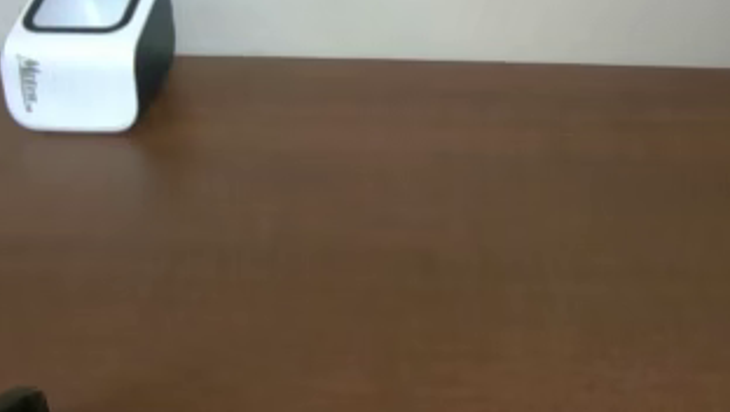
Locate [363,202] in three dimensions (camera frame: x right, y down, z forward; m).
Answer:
(0.000, -0.003, 0.449)

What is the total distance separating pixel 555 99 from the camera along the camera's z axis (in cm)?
55.9

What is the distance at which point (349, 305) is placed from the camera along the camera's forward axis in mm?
373

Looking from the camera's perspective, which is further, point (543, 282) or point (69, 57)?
point (69, 57)

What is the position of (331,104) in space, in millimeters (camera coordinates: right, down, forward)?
(-24, -76, 559)

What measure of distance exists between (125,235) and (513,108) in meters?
0.280

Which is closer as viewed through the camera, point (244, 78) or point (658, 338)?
point (658, 338)

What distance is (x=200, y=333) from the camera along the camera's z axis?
1.182ft

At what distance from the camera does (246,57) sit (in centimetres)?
63.5

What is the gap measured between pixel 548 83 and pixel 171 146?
286mm

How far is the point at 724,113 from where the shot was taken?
534 millimetres

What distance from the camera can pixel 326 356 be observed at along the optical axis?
0.345 metres

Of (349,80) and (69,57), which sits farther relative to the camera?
(349,80)

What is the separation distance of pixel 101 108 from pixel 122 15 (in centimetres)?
6.6

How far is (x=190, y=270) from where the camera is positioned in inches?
15.79

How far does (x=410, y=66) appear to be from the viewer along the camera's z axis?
0.615 metres

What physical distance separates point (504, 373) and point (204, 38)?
16.44 inches

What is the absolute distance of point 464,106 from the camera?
55.1 centimetres

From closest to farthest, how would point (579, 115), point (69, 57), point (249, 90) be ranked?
point (69, 57)
point (579, 115)
point (249, 90)

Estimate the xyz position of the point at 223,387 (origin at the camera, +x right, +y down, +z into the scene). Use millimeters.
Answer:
(-59, 76, 333)

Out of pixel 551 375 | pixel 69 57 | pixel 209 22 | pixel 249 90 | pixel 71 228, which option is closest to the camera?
pixel 551 375

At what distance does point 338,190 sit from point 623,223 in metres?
0.168

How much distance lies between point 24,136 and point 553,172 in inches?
13.91
